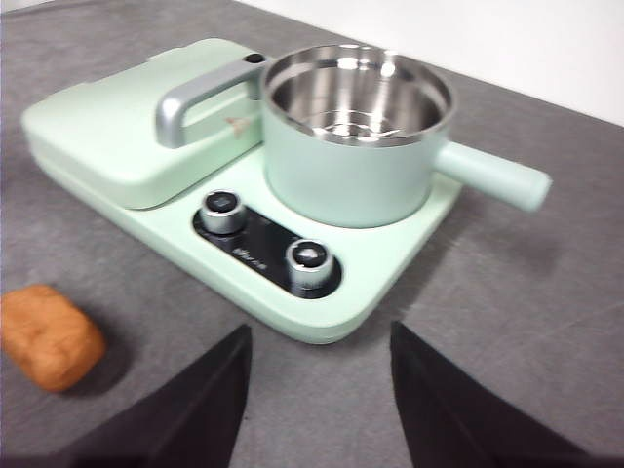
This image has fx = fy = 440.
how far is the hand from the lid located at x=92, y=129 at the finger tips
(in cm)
34.4 centimetres

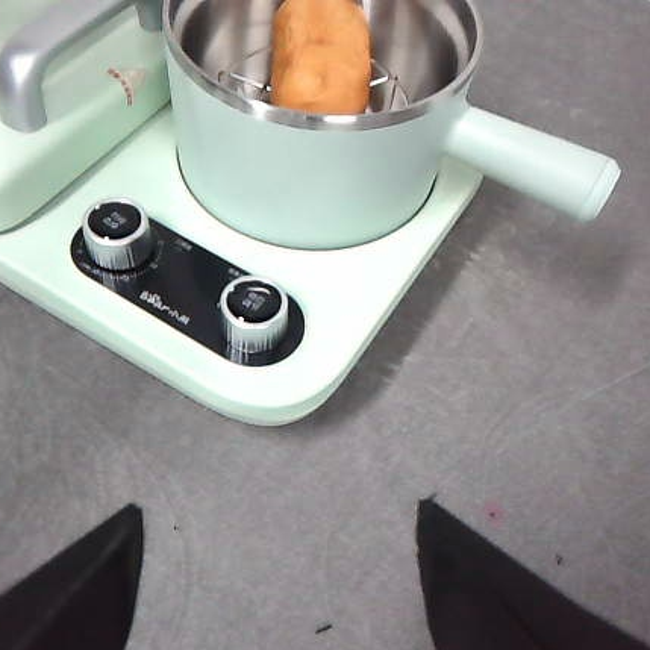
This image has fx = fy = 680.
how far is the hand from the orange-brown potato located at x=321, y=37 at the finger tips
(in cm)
28.4 centimetres

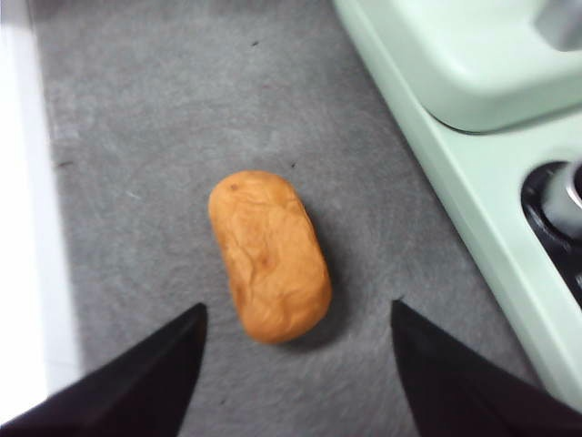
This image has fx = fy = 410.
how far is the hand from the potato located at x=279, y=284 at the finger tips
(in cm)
6.1 centimetres

